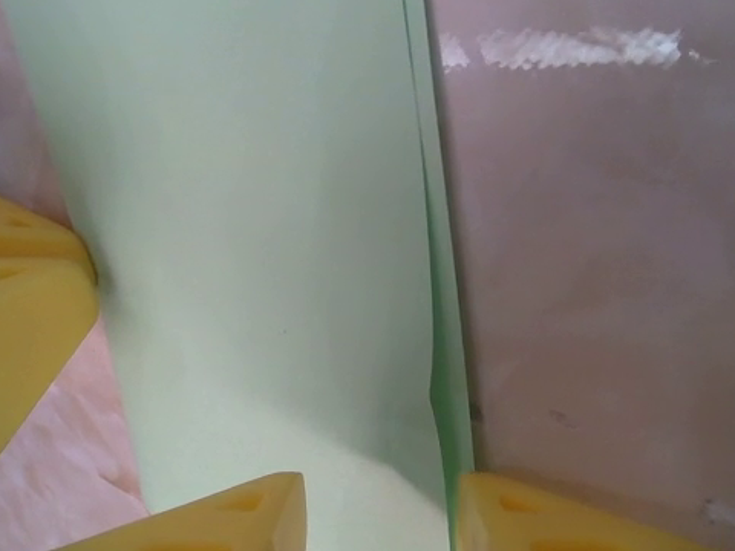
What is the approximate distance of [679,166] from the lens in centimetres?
6.6

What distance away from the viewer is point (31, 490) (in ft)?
0.686

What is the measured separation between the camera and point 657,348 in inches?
2.92

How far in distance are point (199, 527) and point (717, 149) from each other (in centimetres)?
7.3

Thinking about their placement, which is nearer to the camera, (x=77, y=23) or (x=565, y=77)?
(x=565, y=77)

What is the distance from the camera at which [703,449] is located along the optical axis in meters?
0.075

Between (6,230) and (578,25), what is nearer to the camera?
(578,25)

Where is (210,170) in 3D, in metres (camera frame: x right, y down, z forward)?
(-0.028, -0.019, 0.108)

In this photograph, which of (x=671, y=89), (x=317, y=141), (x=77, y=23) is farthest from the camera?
(x=77, y=23)

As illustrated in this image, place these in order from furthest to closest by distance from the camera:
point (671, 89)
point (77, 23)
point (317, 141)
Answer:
point (77, 23), point (317, 141), point (671, 89)

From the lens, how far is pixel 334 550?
125 millimetres

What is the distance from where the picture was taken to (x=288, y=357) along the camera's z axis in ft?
0.369

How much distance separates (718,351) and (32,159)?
14.1 centimetres

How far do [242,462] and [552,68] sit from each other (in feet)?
0.336

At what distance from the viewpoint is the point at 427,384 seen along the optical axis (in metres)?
0.097

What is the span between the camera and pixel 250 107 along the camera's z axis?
0.098 metres

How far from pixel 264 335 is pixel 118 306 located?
0.148ft

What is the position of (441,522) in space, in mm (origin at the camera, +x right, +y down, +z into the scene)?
(13, 43, 105)

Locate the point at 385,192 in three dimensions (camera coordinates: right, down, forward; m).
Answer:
(0.003, -0.012, 0.089)

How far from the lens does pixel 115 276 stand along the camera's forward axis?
0.135 m

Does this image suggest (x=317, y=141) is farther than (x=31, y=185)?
No

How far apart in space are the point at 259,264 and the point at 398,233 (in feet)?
0.101
